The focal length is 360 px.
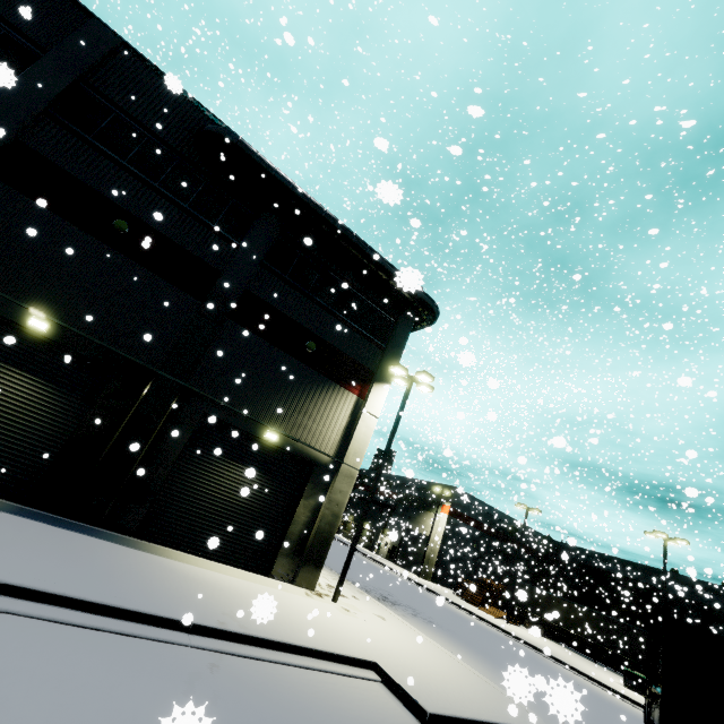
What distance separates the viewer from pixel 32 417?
427 inches

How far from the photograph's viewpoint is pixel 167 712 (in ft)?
16.6

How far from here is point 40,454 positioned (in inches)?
427

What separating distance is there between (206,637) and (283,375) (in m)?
9.09

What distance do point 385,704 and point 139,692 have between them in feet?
17.8

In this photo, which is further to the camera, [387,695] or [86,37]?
[86,37]

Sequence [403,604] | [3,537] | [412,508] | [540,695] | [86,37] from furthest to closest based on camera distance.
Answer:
[412,508] → [403,604] → [540,695] → [86,37] → [3,537]

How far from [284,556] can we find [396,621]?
18.1 feet

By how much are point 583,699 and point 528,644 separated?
981 cm

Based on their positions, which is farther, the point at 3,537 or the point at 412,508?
the point at 412,508

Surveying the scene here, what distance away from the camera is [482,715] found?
28.7ft

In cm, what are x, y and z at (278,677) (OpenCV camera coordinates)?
(-167, 631, 725)

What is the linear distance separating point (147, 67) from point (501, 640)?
1367 inches

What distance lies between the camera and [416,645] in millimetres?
12648

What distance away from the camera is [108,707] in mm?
4715

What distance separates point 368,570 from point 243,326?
2502 cm

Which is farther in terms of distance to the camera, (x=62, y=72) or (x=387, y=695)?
(x=62, y=72)

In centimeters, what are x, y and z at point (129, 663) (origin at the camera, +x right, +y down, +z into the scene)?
(-371, 481, 577)

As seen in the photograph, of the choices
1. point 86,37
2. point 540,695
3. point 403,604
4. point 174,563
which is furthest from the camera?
point 403,604

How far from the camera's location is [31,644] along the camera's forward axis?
528 cm

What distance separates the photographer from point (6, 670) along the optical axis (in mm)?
4629

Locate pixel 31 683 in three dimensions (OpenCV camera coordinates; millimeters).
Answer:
(-4185, 4070, 4578)

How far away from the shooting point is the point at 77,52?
12359mm
